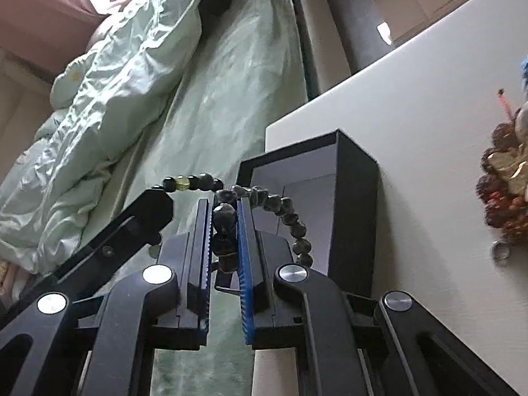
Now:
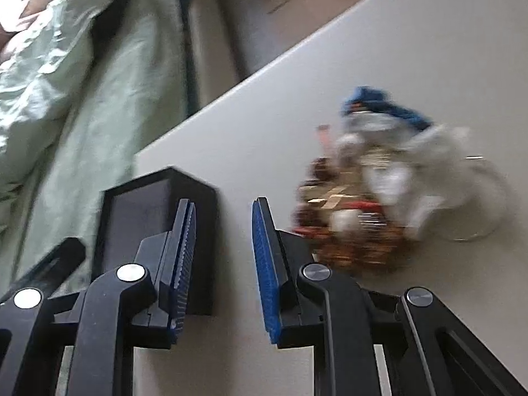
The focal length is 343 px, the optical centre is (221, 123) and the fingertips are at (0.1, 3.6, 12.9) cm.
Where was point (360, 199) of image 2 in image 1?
out of view
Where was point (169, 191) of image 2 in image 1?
[337, 159]
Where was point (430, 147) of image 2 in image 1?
out of view
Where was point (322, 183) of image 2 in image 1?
[504, 151]
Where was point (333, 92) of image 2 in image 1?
[484, 64]
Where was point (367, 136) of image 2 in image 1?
out of view
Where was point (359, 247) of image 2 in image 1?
out of view
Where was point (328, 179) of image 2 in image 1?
[510, 146]
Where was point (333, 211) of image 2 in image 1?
[525, 179]
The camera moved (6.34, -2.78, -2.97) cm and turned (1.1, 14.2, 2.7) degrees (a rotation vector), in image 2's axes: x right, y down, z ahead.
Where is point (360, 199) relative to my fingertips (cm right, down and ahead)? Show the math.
In image 1: out of view, so can't triangulate
Estimated depth ≈ 19.7 cm
Right of the camera ≈ 8.6 cm
Down from the camera ≈ 4.7 cm
From the fingertips = (right, down, depth) - fingertips = (8.6, 4.7, 19.7) - (0.1, 3.6, 12.9) = (8.5, 1.1, 6.8) cm
Would the fingertips close on that exact spot? no
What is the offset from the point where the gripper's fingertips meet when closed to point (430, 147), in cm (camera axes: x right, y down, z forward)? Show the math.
In image 1: out of view, so can't triangulate
Estimated depth ≈ 16.6 cm
Right of the camera ≈ 11.7 cm
Down from the camera ≈ 1.4 cm
From the fingertips = (right, down, depth) - fingertips = (11.7, 1.4, 16.6) - (0.1, 3.6, 12.9) = (11.6, -2.2, 3.7) cm
Would the fingertips close on that exact spot? no
